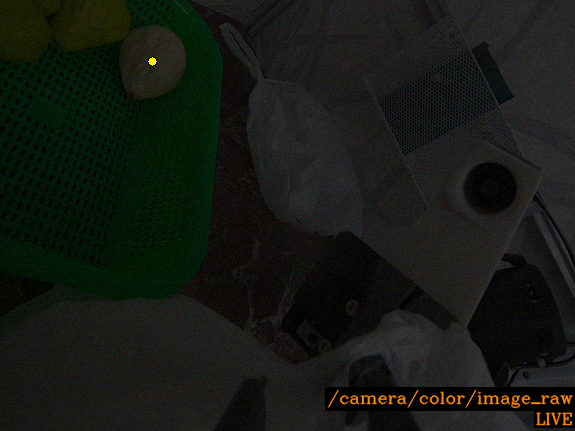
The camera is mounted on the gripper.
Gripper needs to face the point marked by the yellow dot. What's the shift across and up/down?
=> 8 inches left, 1 inch up
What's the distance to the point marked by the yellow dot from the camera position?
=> 17 inches
